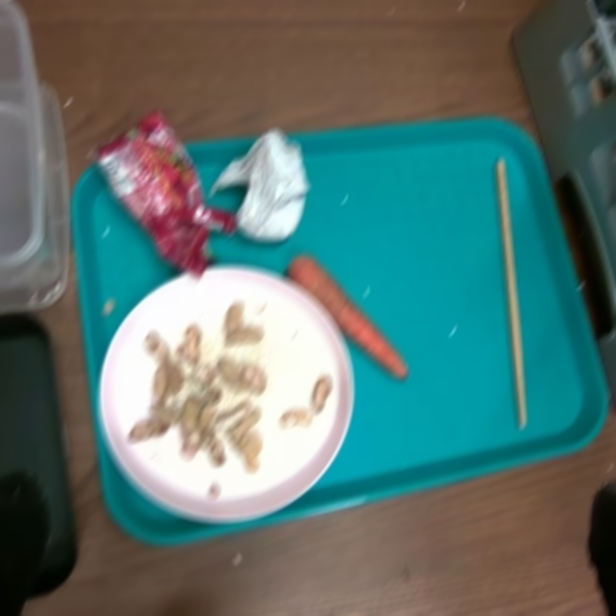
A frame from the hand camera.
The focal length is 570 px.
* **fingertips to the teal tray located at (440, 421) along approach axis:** 307 mm.
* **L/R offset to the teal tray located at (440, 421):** Right 98 mm.
